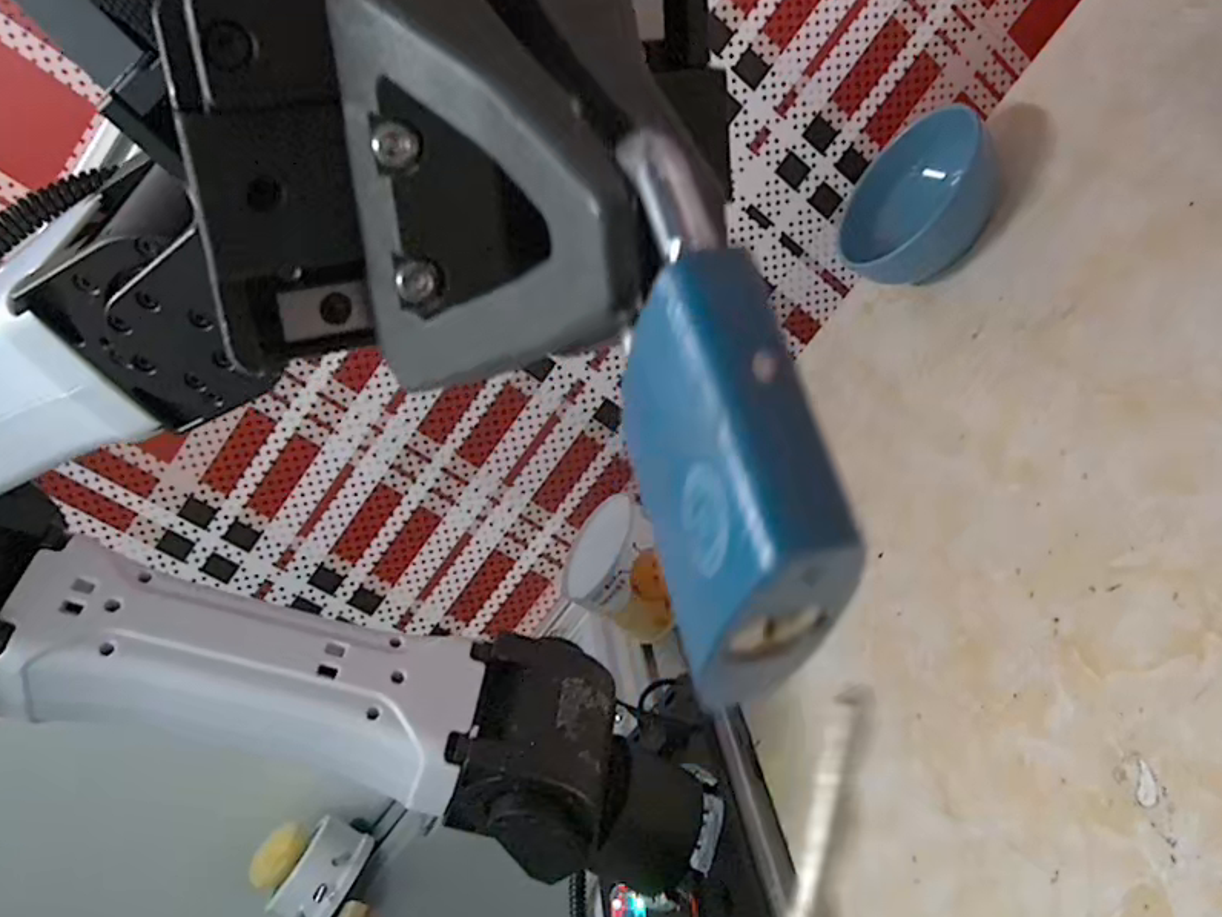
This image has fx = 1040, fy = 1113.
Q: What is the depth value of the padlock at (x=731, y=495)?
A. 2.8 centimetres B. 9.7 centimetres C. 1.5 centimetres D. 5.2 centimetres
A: B
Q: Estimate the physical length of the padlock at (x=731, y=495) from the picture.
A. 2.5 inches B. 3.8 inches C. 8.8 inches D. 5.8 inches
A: A
